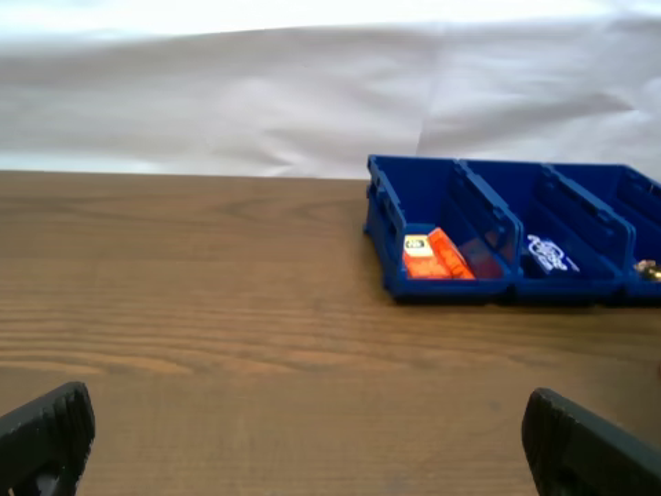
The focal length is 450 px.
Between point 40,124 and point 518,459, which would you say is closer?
point 518,459

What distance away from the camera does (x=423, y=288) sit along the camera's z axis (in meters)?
0.389

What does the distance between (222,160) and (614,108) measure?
547mm

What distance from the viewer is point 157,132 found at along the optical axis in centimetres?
57.6

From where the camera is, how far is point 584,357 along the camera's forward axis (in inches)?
14.35

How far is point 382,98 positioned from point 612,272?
0.334 m

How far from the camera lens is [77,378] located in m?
0.300

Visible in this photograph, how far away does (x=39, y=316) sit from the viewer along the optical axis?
0.348 metres

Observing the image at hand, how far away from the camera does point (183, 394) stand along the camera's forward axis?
0.299 m

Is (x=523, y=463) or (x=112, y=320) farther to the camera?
(x=112, y=320)

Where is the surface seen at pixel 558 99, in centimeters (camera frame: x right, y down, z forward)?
(30.6, -20.0, 62.3)

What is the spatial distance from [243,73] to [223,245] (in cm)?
23.0

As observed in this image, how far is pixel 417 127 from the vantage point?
61.7cm

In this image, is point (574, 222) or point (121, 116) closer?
point (574, 222)

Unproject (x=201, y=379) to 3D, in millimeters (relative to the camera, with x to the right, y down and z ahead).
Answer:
(-92, 94, 312)

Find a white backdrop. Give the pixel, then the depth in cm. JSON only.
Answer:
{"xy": [212, 95], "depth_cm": 55.9}

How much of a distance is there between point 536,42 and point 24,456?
65.7cm

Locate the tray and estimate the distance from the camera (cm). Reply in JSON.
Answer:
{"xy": [482, 207], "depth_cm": 42.2}

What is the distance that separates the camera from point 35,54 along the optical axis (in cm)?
50.9
